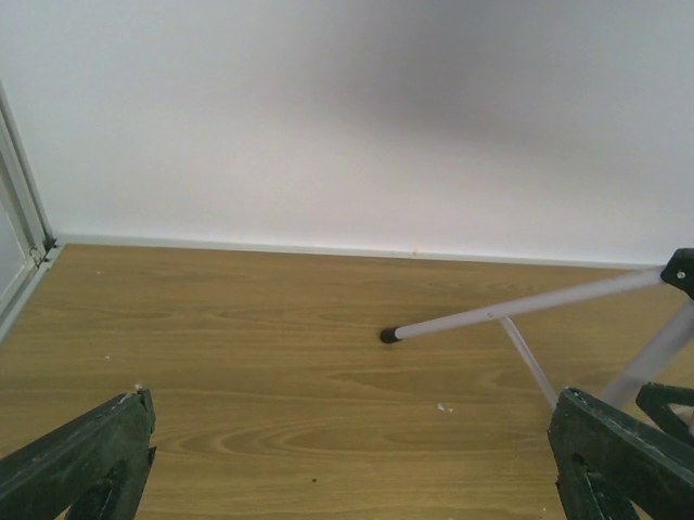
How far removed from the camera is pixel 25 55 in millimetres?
456

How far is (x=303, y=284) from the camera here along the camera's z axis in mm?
578

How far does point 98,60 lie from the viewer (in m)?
0.47

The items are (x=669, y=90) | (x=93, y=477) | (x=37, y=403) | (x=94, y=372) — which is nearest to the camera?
(x=93, y=477)

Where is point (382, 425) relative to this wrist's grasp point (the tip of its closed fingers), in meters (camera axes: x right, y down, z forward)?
(0.037, 0.129, 0.337)

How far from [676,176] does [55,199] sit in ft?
2.97

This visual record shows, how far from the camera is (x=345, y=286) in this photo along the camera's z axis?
0.59 m

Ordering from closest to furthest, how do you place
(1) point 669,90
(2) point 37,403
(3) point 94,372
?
(2) point 37,403, (3) point 94,372, (1) point 669,90

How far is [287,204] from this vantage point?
611mm

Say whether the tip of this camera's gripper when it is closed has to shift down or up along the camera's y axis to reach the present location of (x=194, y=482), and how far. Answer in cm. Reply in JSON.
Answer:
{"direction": "down", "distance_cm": 15.3}

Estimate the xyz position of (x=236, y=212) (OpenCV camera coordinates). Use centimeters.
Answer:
(-15.5, -7.4, 61.0)

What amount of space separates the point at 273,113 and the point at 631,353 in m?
0.57

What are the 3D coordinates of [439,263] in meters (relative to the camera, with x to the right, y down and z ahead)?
(0.146, -0.001, 0.661)

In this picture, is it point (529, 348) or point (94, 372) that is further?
point (529, 348)

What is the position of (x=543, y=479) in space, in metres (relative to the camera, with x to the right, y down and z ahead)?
(0.195, 0.211, 0.413)

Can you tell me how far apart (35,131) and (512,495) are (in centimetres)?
66.1

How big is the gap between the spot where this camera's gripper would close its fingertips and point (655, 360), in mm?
310

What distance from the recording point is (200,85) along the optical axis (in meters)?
0.49

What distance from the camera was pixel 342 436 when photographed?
1.369 feet

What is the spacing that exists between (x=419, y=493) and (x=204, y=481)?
0.627ft

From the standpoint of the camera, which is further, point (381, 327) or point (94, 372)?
point (381, 327)

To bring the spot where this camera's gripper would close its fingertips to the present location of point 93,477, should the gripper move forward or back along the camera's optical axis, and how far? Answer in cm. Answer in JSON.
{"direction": "back", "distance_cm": 2.1}

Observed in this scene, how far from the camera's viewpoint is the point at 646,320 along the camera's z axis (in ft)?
2.08

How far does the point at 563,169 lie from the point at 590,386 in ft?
1.01

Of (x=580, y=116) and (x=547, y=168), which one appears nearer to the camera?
(x=580, y=116)

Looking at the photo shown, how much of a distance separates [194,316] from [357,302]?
20.4cm

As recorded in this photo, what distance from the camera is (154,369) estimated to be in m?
0.44
